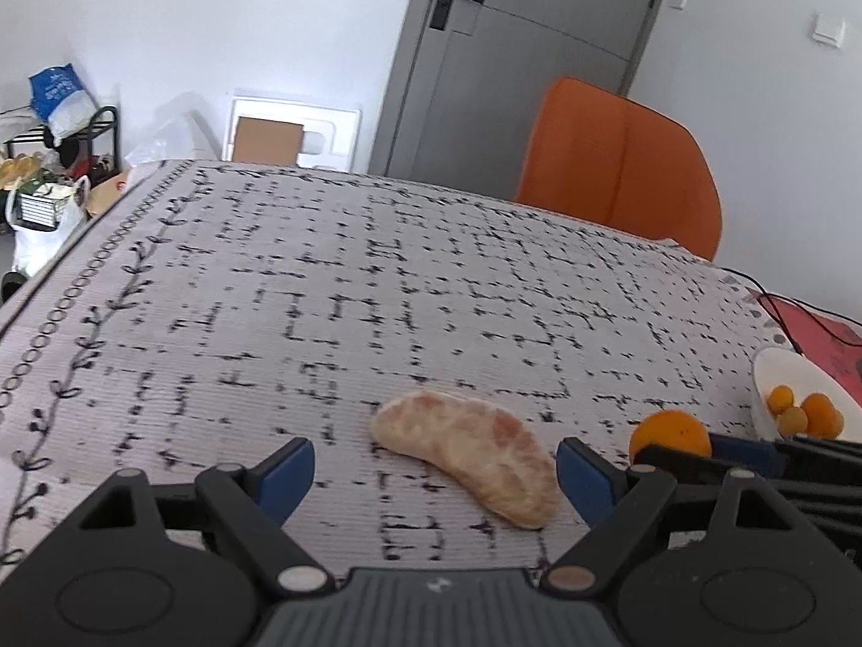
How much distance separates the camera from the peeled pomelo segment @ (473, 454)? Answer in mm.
Somewhere near 189 mm.
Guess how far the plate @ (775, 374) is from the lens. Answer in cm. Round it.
30 cm or so.
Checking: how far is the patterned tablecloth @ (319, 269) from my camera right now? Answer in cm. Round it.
I'd estimate 28 cm.
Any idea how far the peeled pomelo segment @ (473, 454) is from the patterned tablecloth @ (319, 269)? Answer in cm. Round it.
Approximately 16 cm.
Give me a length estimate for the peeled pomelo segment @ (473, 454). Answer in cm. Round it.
Probably 8 cm.
